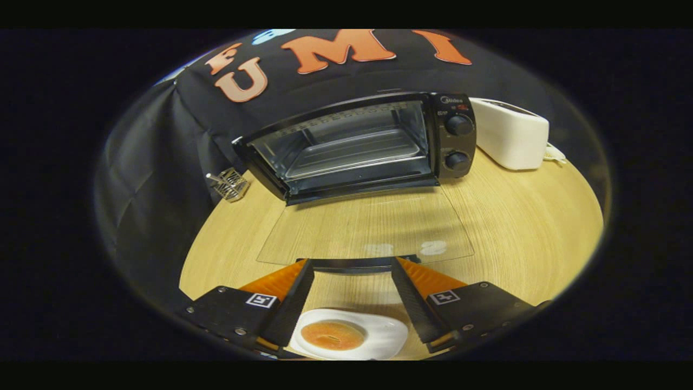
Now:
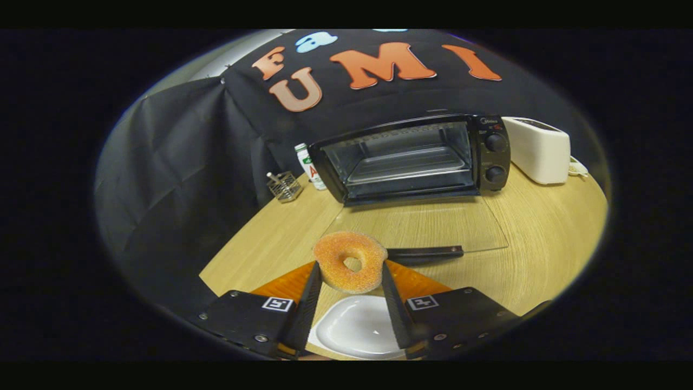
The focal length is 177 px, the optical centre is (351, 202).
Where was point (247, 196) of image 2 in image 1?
[200, 198]
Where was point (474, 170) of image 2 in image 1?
[431, 156]
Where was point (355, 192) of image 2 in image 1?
[298, 187]
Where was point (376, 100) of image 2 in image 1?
[325, 84]
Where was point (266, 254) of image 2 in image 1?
[222, 263]
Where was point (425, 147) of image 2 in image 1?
[375, 130]
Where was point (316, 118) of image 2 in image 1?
[261, 107]
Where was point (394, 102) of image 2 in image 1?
[343, 83]
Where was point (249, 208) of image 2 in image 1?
[204, 210]
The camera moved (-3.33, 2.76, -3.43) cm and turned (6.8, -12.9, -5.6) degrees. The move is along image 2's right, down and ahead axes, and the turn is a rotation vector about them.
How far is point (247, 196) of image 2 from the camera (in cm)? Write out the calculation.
In image 1: (200, 198)
Lens distortion: too large to triangulate
Depth: about 83.2 cm
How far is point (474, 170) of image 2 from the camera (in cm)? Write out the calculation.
In image 1: (431, 156)
Lens distortion: too large to triangulate
Depth: about 24.7 cm
